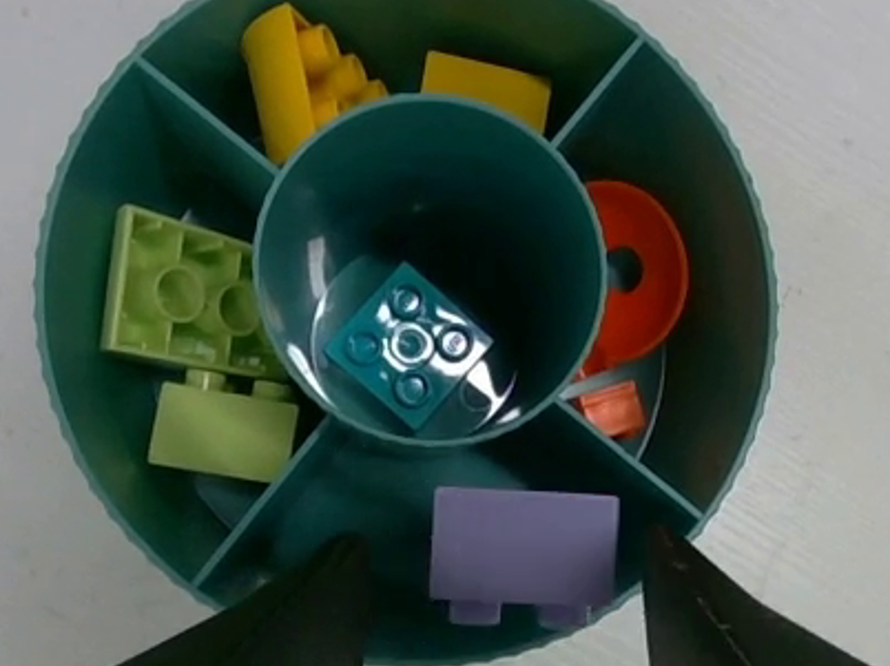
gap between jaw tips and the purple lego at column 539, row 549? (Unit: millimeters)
8 mm.
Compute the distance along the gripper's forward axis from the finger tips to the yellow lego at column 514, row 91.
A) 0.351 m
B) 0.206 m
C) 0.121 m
C)
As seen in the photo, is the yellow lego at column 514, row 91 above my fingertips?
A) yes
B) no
A)
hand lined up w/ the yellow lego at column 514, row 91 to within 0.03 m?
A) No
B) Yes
B)
